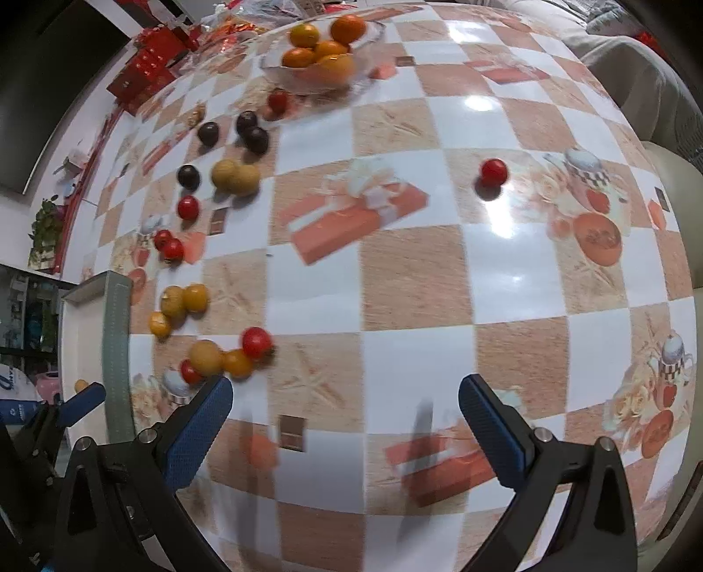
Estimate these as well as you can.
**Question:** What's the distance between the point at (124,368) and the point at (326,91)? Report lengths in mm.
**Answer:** Around 341 mm

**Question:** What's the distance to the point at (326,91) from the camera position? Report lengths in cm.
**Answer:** Around 19.9 cm

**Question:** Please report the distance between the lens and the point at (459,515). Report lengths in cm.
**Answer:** Around 12.3 cm

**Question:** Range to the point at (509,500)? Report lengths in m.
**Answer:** Around 0.116 m

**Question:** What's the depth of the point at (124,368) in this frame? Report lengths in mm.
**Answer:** Around 205 mm

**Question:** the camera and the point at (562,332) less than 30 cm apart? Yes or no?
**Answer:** Yes

